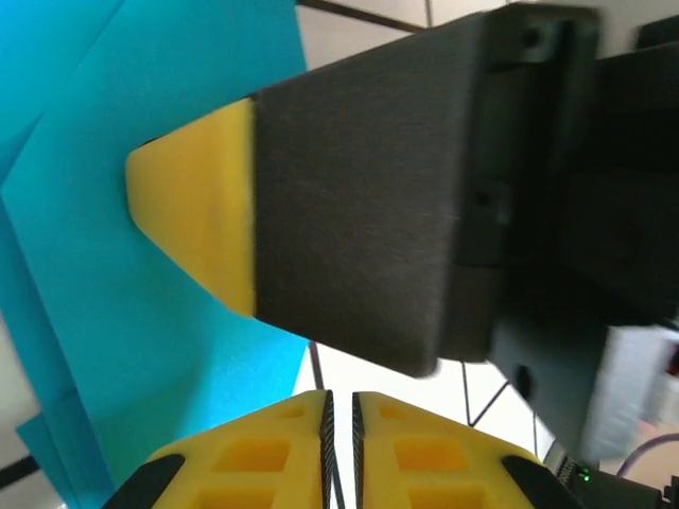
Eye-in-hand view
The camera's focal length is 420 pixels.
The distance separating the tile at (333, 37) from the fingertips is 12 cm.
